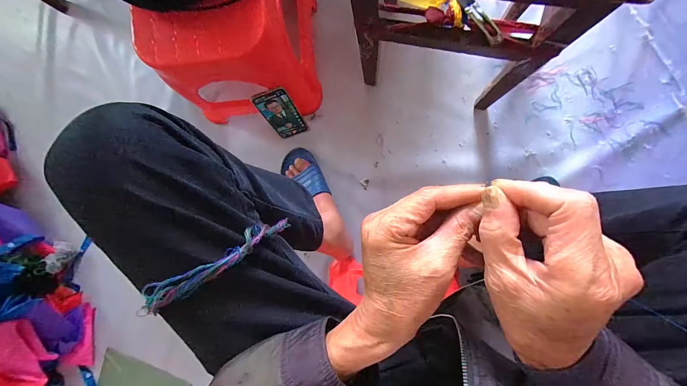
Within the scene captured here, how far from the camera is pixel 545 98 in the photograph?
0.68 metres

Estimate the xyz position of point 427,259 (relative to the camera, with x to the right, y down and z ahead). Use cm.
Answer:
(6.1, 4.9, 21.5)

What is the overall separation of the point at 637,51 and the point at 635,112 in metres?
0.13

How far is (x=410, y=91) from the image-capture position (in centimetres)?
71.6

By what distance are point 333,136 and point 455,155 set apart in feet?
0.98

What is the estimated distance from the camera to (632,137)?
2.116ft

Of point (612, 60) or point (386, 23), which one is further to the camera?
point (612, 60)

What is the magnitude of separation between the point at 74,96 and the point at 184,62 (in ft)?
1.97

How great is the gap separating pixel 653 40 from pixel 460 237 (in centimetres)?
80.8

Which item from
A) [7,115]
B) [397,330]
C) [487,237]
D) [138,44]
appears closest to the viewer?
[487,237]

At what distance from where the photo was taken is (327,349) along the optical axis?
0.804 ft

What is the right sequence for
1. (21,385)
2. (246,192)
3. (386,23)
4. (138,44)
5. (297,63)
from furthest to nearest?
(21,385)
(297,63)
(138,44)
(386,23)
(246,192)

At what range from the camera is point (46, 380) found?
0.82 meters

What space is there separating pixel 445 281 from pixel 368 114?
582 millimetres

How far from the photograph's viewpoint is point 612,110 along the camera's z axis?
65.6cm

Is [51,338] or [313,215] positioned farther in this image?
[51,338]

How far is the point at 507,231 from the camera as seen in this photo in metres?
0.19

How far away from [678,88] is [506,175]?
398mm

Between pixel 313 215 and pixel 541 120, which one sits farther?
pixel 541 120

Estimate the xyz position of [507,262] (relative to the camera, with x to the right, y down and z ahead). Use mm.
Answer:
(108, 46, 193)

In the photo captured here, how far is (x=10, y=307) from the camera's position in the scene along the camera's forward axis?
75.4 cm

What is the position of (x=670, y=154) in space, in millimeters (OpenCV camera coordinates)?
(711, -83, 640)

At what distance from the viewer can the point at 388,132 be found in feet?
2.40
